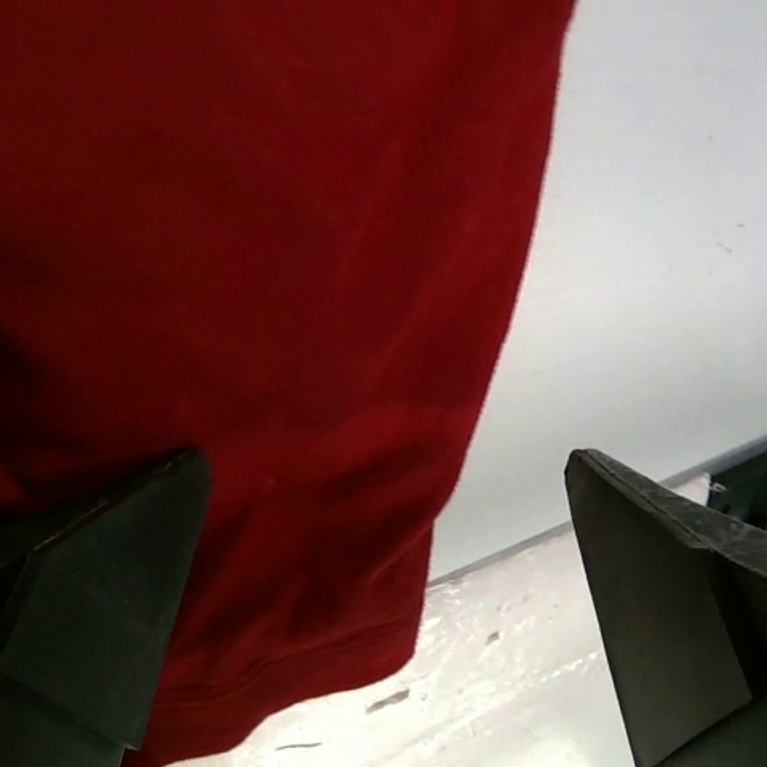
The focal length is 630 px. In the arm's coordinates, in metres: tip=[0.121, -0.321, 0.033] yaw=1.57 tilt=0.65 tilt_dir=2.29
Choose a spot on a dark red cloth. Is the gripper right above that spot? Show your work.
Dark red cloth: pixel (222, 227)
Spot straight below the gripper: (356, 433)
Offset right in the picture ≈ -0.028 m
Offset up in the picture ≈ 0.056 m
Picture right, in the arm's axes = (cos(yaw), sin(yaw)) = (cos(1.57), sin(1.57)) = (0.001, 1.000)
Picture up, in the arm's axes = (-sin(yaw), cos(yaw)) = (-1.000, 0.001)
Move = offset right * picture right + offset up * picture up = -0.028 * (0.001, 1.000) + 0.056 * (-1.000, 0.001) = (-0.056, -0.028) m
Target = tip + move = (0.121, -0.321) + (-0.056, -0.028) = (0.065, -0.349) m
Distance to move = sqrt((-0.056)^2 + (-0.028)^2) = 0.063 m
Lined up (within 0.02 m)? 0.063 >= 0.02, so no
